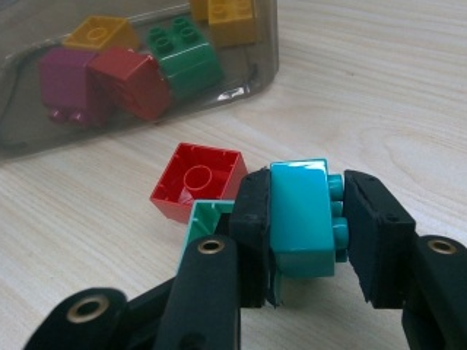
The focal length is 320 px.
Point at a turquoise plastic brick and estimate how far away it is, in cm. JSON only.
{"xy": [308, 235], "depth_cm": 8.8}
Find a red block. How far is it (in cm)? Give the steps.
Location: (206, 171)
Opposite edges: (179, 220), (218, 149)
Size in pixels = √((218 - 179)² + (220 - 149)²) = 81 px
Actual size ≈ 3.8 cm
Depth = focal length · actual size / size in pixels = 320 · 3.8 / 81 = 15.0 cm
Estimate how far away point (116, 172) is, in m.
0.17
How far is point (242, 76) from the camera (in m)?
0.19
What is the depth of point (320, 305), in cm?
12.6
